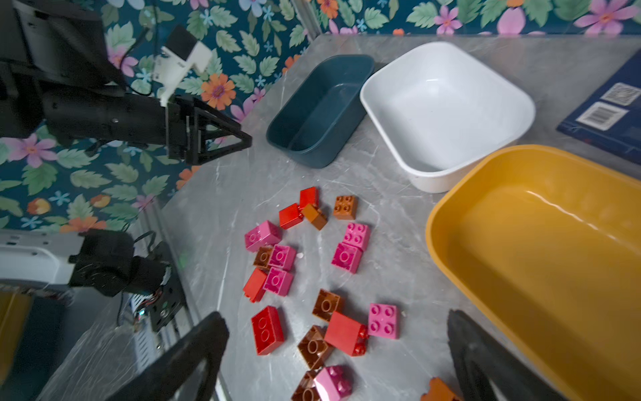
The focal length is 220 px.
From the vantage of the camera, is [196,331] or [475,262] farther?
[475,262]

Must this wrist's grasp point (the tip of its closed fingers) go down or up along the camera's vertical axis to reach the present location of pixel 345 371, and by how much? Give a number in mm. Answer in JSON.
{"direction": "down", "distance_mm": 144}

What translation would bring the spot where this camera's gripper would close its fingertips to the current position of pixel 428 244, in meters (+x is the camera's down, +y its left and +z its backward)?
(-0.004, -0.100, -0.141)

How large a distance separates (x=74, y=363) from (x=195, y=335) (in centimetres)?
70.3

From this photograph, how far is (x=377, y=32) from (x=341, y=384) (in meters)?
0.72

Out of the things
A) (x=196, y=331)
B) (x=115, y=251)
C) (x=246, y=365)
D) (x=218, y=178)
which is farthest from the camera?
(x=218, y=178)

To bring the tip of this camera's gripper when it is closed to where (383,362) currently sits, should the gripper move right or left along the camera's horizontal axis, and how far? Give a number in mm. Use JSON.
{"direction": "right", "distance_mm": 58}

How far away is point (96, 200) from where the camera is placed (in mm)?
609

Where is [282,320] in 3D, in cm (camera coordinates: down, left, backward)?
(17.2, 6.7, -33.1)

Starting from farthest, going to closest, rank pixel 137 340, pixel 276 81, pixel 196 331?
1. pixel 276 81
2. pixel 137 340
3. pixel 196 331

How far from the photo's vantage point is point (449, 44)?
14.28 inches

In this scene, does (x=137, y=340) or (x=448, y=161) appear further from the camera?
(x=137, y=340)

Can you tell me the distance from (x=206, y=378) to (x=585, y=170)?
322 millimetres

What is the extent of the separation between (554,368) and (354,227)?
0.759ft

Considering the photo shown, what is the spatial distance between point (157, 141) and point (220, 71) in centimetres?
48.1

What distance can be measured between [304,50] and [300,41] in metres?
0.03

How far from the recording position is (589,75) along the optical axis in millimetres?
314

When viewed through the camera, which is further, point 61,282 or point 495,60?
point 495,60

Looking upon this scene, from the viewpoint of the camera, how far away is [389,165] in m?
0.39

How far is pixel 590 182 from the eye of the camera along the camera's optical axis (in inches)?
8.28

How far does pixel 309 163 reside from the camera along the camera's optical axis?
0.42 metres

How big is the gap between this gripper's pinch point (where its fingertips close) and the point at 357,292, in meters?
0.23

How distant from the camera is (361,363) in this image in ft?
0.86

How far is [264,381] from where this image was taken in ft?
0.98

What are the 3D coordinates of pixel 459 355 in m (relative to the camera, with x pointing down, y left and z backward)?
(0.057, -0.050, -0.086)

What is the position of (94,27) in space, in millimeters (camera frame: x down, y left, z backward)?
(-158, 237, -226)

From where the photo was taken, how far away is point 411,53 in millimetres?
391
